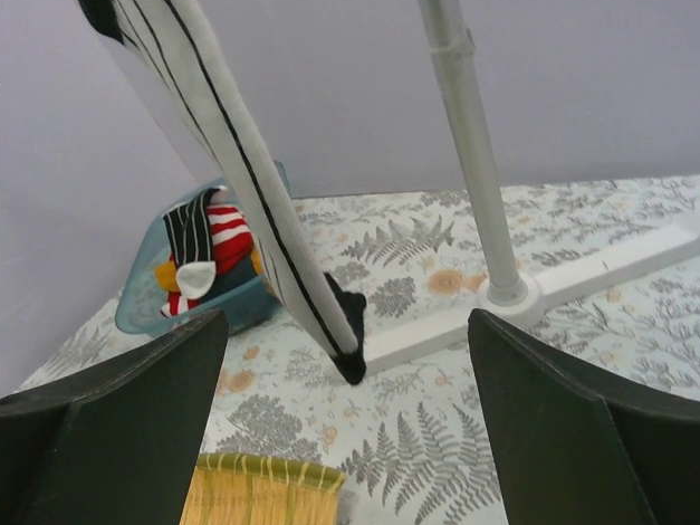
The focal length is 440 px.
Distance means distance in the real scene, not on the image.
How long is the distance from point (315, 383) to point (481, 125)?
288 millimetres

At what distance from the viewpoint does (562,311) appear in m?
0.395

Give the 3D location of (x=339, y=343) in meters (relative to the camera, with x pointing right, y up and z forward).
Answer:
(-0.003, -0.022, 0.121)

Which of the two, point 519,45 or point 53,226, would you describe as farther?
point 53,226

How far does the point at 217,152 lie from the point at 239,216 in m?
0.492

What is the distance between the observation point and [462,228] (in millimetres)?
541

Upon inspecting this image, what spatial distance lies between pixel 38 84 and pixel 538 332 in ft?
2.696

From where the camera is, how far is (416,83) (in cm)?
56.5

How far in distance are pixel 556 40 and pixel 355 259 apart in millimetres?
333

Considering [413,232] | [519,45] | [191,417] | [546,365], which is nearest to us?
[546,365]

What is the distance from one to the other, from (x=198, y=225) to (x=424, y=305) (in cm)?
29.2

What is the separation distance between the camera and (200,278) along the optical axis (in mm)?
518

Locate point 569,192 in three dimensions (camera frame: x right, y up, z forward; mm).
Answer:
(259, 82, 515)

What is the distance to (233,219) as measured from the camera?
57.2 centimetres

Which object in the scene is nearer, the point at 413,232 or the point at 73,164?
the point at 413,232

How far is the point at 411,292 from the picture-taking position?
49.0 cm

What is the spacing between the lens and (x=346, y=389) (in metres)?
0.420

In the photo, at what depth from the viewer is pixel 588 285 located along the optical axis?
390 mm

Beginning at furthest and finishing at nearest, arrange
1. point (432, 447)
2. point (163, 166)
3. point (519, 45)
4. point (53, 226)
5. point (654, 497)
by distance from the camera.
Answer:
point (163, 166), point (53, 226), point (519, 45), point (432, 447), point (654, 497)

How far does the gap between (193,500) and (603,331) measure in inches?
14.79

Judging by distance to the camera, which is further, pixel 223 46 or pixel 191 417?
pixel 223 46

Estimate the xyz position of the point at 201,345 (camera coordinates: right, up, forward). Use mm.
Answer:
(-42, -24, 125)

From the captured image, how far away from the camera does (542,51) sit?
1.548 feet
